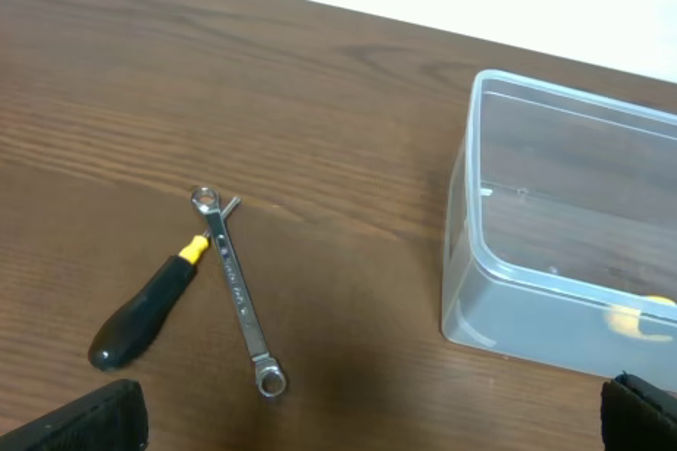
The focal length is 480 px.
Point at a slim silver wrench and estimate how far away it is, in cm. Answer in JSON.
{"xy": [204, 197], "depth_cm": 35.7}
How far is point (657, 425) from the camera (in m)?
0.074
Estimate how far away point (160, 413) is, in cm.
25.5
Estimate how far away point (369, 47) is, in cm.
55.4
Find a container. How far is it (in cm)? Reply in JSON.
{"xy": [645, 225], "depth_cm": 41.8}
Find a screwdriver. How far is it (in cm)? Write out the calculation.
Pixel: (129, 329)
Endpoints: (95, 366), (195, 266)
Size in pixels = √((195 − 95)² + (366 − 266)²) = 141 px
Real size ≈ 8.1 cm
Distance from the camera = focal length × real size / size in pixels = 480 × 8.1 / 141 = 27.6 cm
